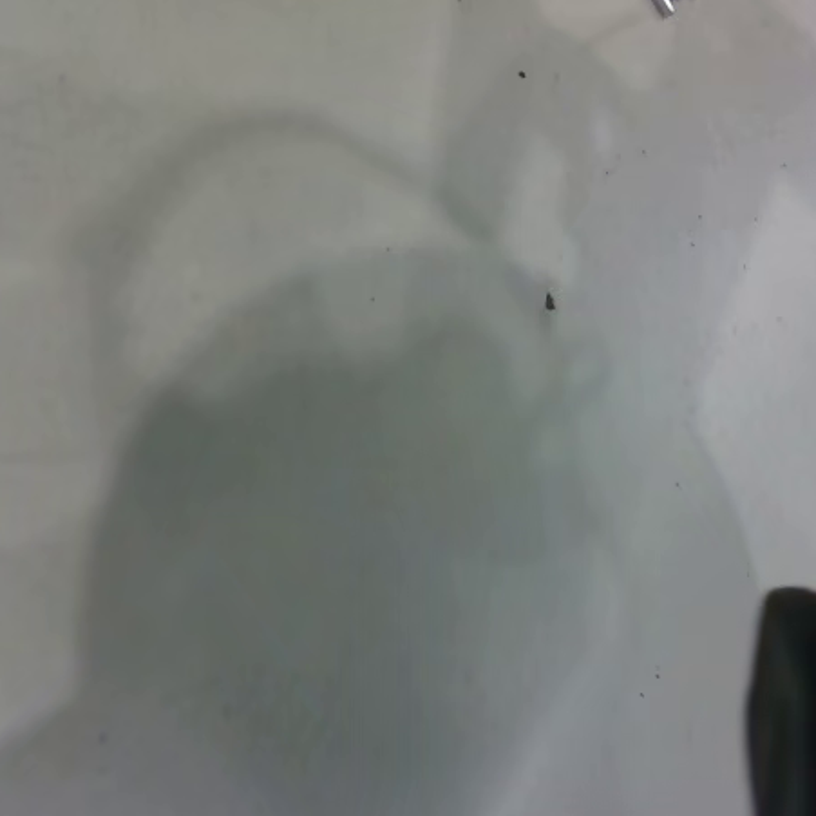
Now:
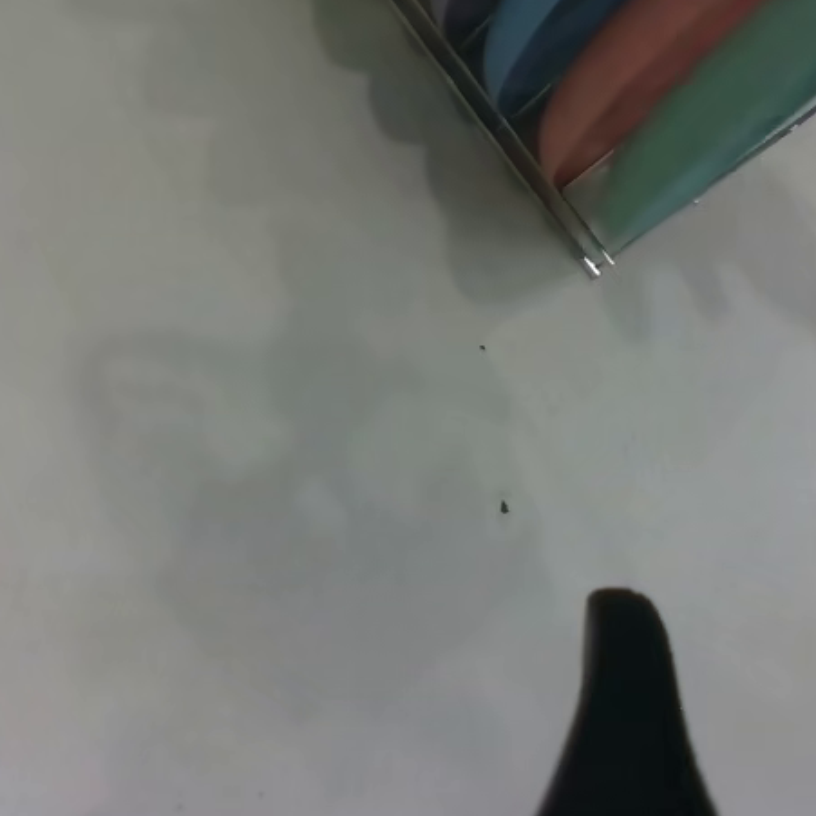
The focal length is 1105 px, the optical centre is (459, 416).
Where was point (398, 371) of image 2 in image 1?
[419, 94]
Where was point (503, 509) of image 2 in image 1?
[548, 304]
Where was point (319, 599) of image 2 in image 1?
[315, 418]
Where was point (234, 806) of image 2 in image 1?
[196, 722]
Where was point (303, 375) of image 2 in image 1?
[287, 81]
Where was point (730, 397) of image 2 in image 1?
[804, 177]
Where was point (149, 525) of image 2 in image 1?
[56, 292]
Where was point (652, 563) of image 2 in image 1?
[721, 384]
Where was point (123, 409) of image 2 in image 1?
[9, 100]
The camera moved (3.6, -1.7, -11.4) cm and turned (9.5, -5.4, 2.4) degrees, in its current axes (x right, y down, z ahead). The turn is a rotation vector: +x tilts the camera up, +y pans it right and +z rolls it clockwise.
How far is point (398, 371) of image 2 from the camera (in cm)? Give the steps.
Same point in image 1: (419, 94)
Lens distortion: small
Corrected for the turn = (419, 94) rotated by (-9.5, 5.4, -2.4) degrees = (514, 285)
Shift in x = 514 - 398 = 116 px
Pixels from centre = 514 - 459 = 55 px
Depth = (focal length * move right - pixels from centre * move ahead) / shift = (1105 * 3.6 - 55 * (-11.4)) / 116 = (3978 - (-627)) / 116 = 4605 / 116 = 39.7 cm
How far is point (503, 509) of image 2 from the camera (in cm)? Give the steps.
Same point in image 1: (548, 304)
Lens distortion: small
Corrected for the turn = (548, 304) rotated by (-9.5, 5.4, -2.4) degrees = (653, 482)
Shift in x = 653 - 503 = 150 px
Pixels from centre = 653 - 459 = 194 px
Depth = (focal length * move right - pixels from centre * move ahead) / shift = (1105 * 3.6 - 194 * (-11.4)) / 150 = (3978 - (-2211.6)) / 150 = 6189.6 / 150 = 41.3 cm
